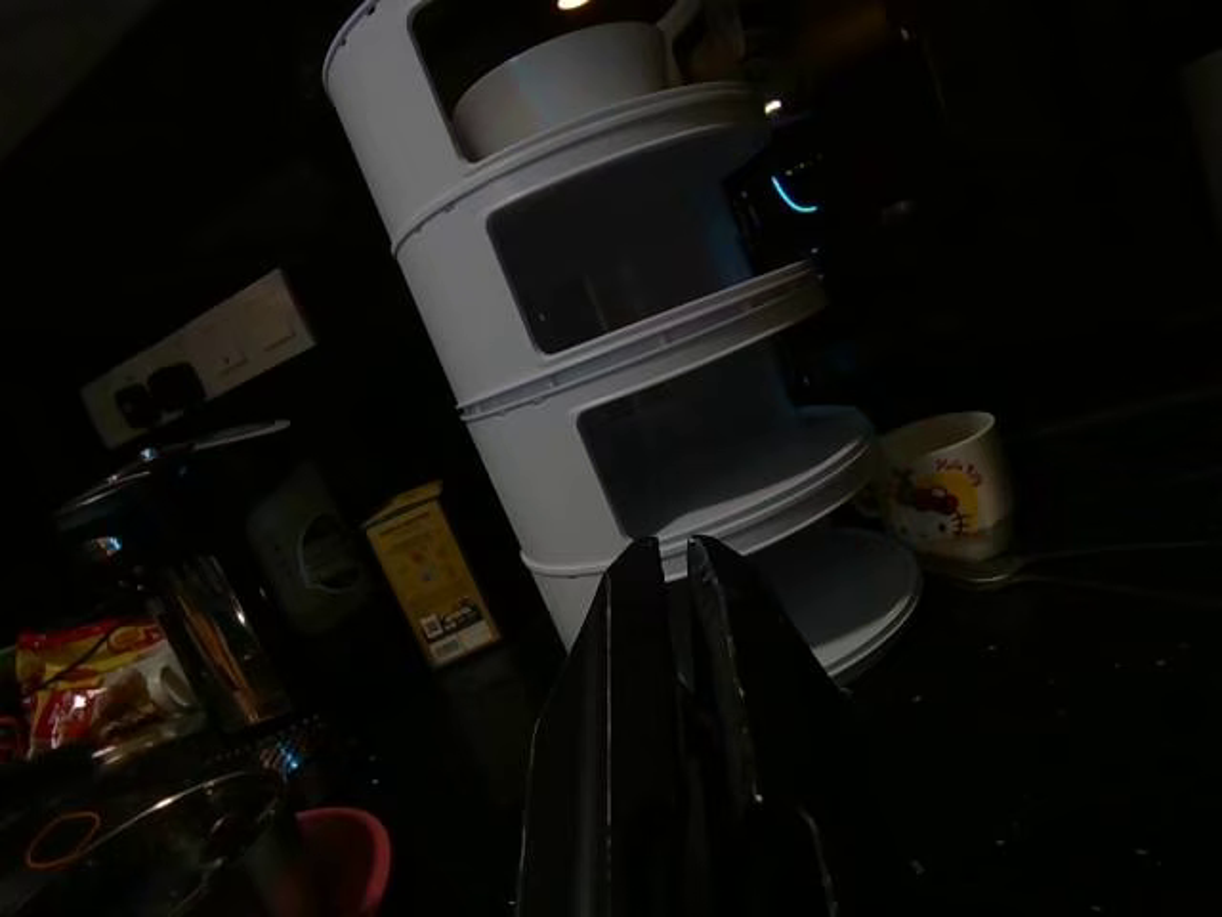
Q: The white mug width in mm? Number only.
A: 79
